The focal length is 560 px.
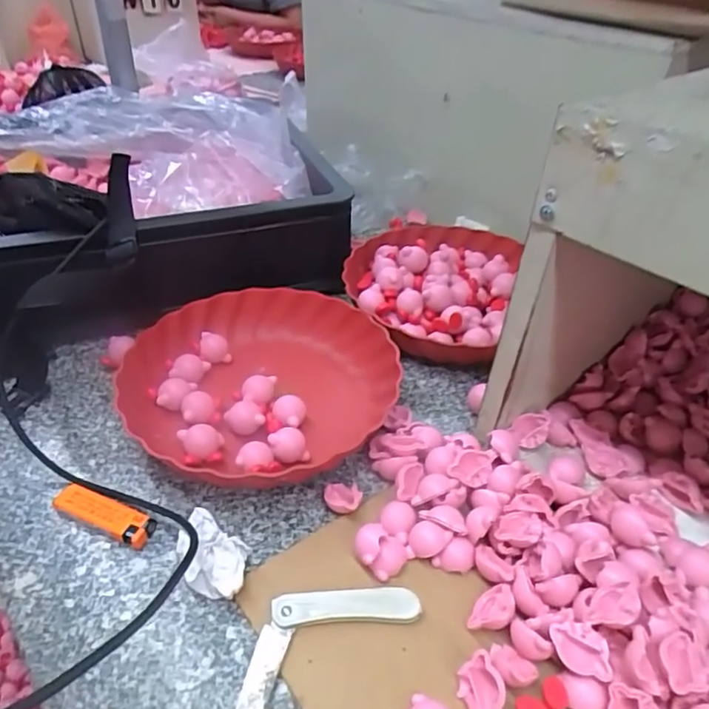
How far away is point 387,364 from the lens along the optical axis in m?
0.54

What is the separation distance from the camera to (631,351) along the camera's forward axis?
51.7cm

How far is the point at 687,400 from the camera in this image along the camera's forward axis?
499mm

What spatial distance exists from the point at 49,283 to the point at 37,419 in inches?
5.15

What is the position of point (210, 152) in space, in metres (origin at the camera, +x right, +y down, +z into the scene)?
(-0.177, -0.248, 0.693)

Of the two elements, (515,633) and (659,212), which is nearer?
(659,212)

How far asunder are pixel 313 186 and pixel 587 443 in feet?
1.50

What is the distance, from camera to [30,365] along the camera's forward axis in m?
0.55

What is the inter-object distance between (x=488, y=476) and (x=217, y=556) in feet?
0.69

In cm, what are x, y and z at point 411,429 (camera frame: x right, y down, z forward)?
(4.9, 6.4, 48.4)

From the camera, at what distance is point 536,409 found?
0.49 metres

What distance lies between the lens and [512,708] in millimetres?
330

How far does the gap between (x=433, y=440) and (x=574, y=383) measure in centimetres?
15.1

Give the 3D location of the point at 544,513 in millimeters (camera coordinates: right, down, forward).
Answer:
(136, 114, 405)

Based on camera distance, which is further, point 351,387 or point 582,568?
point 351,387

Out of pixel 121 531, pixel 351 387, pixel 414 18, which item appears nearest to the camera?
pixel 121 531

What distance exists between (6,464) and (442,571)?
371 mm

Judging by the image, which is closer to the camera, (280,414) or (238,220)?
(280,414)

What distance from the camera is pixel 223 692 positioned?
344mm

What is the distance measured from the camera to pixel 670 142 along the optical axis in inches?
11.21

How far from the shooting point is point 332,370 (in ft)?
1.90

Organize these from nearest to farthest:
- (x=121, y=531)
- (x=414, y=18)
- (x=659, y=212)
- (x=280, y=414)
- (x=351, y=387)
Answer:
(x=659, y=212)
(x=121, y=531)
(x=280, y=414)
(x=351, y=387)
(x=414, y=18)

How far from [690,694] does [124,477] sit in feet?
1.38
